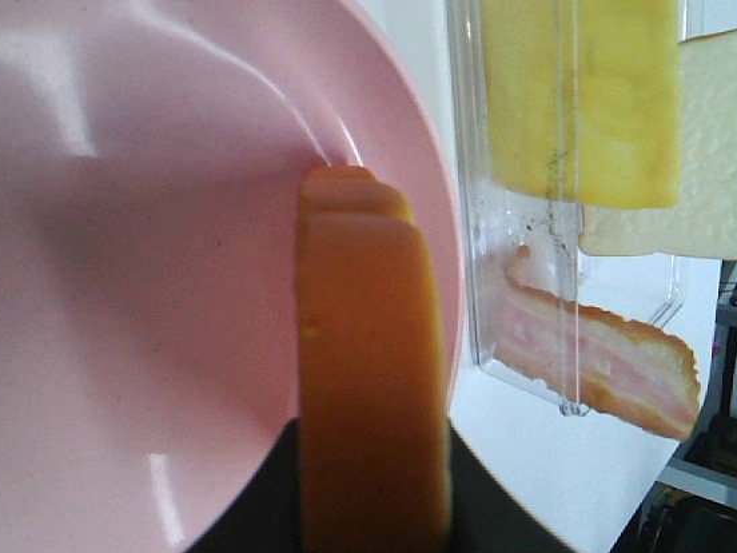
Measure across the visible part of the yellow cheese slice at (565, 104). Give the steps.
True size ≈ 6.9 cm
Edge pixels: (487, 104), (677, 104)
Size in the image = 677 - 487 = 190 px
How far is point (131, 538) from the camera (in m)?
0.174
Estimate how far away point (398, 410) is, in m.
0.079
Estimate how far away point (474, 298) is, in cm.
29.2
